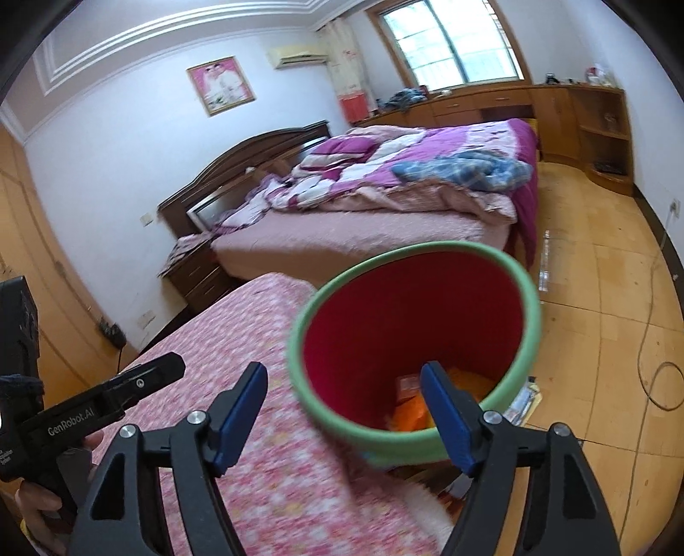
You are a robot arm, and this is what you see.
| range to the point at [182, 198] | 1.82 m. |
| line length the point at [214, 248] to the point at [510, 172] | 1.87 m. |
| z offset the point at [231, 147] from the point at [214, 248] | 0.27 m. |
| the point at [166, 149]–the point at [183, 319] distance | 1.53 m. |
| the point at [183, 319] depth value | 2.02 m. |
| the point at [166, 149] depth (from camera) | 1.62 m. |
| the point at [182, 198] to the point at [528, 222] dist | 2.35 m. |
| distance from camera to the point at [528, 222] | 0.60 m. |
